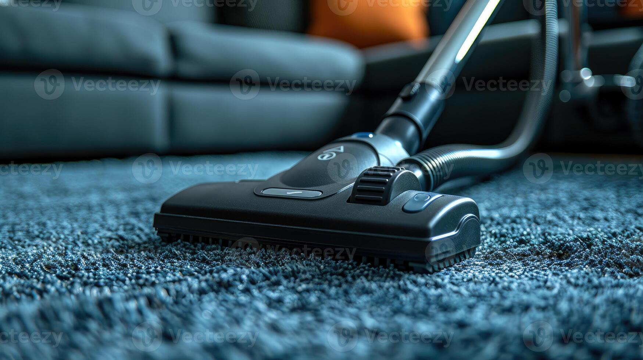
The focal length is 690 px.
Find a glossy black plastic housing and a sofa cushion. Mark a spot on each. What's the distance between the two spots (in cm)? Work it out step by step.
Glossy black plastic housing: at (326, 226), depth ~ 60.1 cm
Sofa cushion: at (260, 54), depth ~ 180.6 cm
Difference in the image plane ~ 40.3 cm
Depth difference = 180.6 - 60.1 = 120.5 cm
Total distance = sqrt(difference in the image plane**2 + depth difference**2) = sqrt(40.3**2 + 120.5**2) = 127.1 cm
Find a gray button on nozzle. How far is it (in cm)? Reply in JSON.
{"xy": [419, 202], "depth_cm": 59.4}
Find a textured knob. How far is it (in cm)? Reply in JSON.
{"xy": [382, 185], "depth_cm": 61.2}
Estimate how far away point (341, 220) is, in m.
0.595
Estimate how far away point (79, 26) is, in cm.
149.1
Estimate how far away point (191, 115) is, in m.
1.707
